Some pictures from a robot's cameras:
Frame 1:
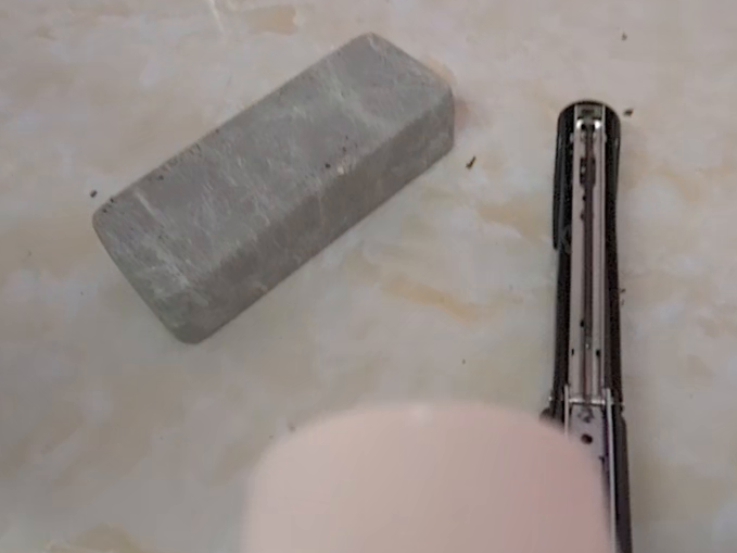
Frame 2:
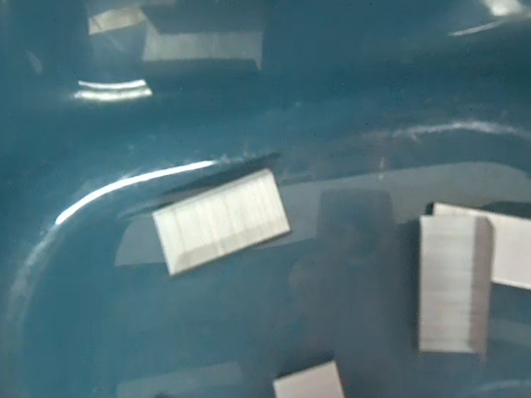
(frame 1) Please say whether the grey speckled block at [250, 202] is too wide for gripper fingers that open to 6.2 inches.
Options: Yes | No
No
